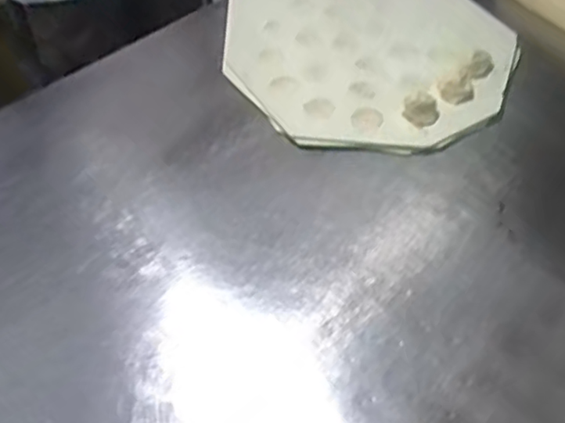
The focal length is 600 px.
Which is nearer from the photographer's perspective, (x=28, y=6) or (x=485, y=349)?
(x=485, y=349)

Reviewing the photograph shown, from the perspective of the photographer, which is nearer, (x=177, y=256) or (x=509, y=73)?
(x=177, y=256)

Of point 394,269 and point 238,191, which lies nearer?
point 394,269

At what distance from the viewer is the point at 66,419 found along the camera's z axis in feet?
1.99

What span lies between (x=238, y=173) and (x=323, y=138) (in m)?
0.13

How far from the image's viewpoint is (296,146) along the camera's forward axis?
2.739 ft

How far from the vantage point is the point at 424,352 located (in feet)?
2.03

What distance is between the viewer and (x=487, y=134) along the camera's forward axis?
80.4 centimetres

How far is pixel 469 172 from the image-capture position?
2.508 feet

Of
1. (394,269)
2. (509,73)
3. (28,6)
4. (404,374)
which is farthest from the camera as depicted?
(28,6)

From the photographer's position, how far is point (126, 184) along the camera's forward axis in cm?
80.9

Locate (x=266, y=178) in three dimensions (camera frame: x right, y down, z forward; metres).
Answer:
(-0.017, -0.040, 0.796)

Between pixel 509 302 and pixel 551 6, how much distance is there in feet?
1.79

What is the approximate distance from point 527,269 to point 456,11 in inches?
19.45

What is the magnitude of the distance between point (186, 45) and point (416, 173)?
0.43m

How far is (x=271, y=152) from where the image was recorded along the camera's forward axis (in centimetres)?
82.4

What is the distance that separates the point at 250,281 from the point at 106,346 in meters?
0.17

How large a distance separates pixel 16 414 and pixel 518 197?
61.9 cm

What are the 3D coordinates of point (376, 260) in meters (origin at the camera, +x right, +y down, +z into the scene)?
(0.112, 0.058, 0.696)

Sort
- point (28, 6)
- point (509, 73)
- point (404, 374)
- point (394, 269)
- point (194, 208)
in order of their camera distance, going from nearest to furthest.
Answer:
1. point (404, 374)
2. point (394, 269)
3. point (194, 208)
4. point (509, 73)
5. point (28, 6)

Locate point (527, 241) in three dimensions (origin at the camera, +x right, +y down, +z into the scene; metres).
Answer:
(0.299, 0.035, 0.698)

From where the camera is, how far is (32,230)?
770mm

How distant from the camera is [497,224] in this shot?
0.71 meters
